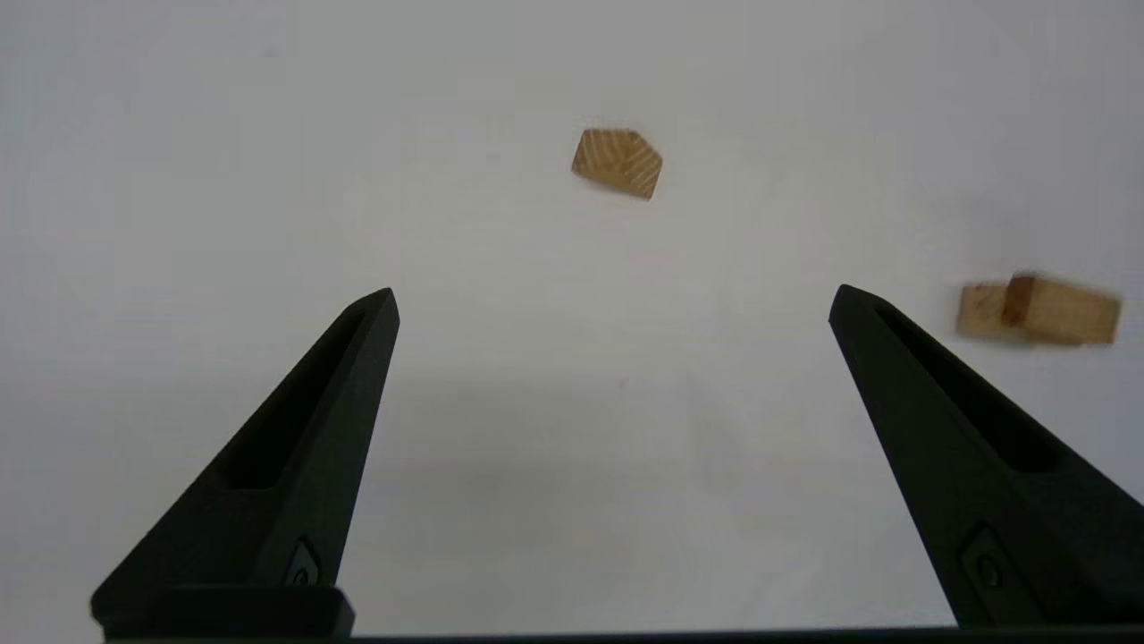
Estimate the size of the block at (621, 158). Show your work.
True span ≈ 4.7 cm
Endpoints: (579, 143), (659, 172)
Span in the image = √((659 − 579)² + (172 − 143)²) = 85 px
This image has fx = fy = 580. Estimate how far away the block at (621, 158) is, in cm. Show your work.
Distance from the camera = focal length × true span ÷ span in the image = 580 × 4.7 ÷ 85 = 32.1 cm
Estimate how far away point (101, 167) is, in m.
0.279
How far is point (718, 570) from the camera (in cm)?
33.8
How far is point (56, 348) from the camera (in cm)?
27.7
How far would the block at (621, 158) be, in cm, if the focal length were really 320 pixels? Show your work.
Distance from the camera = focal length × true span ÷ span in the image = 320 × 4.7 ÷ 85 = 17.7 cm
